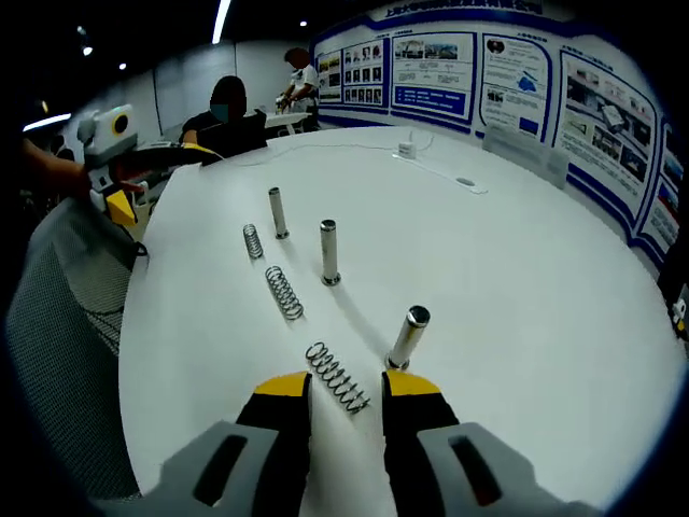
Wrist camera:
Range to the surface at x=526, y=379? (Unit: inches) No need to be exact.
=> 5 inches
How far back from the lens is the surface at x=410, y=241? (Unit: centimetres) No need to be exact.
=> 24 centimetres
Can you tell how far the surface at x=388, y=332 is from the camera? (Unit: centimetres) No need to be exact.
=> 16 centimetres
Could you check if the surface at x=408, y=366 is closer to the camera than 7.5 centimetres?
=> no
